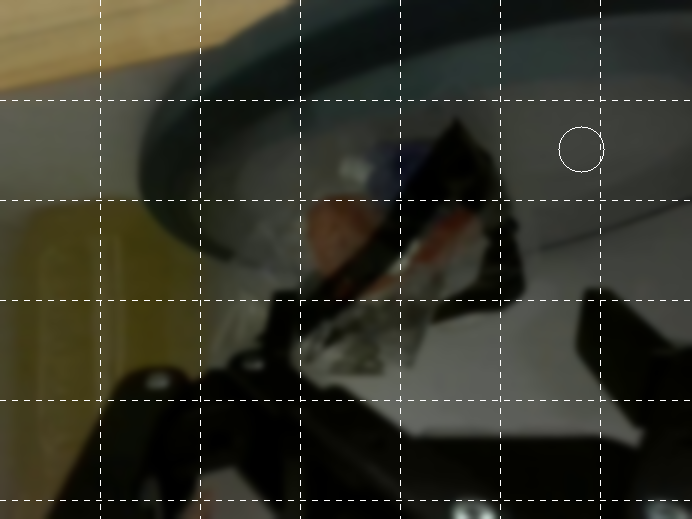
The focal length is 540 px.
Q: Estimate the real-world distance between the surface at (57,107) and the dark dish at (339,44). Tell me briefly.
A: Estimated: 103 millimeters.
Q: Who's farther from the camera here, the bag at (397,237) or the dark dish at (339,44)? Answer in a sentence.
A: The bag is further.
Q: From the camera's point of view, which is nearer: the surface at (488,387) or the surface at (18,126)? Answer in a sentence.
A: That would be the surface at (18,126).
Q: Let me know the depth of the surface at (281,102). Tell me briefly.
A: Roughly 152 millimeters from the viewpoint.
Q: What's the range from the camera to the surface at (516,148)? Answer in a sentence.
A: It's 210 millimeters away.
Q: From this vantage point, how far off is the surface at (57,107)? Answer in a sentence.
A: The surface at (57,107) sits about 177 millimeters away.
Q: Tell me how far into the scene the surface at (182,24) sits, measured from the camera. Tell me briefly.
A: Looks like 157 millimeters.
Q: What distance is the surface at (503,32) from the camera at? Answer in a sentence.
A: That's 130 millimeters.
